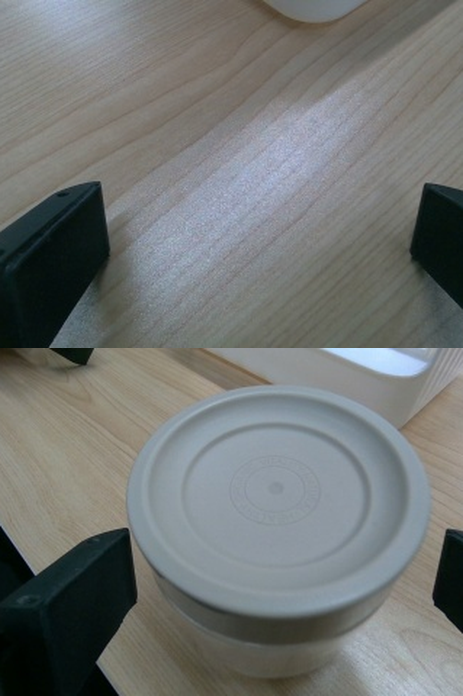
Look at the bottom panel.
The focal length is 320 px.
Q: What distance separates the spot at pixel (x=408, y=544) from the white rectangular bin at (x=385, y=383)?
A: 134 mm.
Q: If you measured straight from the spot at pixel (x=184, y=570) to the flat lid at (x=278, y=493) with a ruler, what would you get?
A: 35 mm.
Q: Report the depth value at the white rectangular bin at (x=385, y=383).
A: 165 mm.
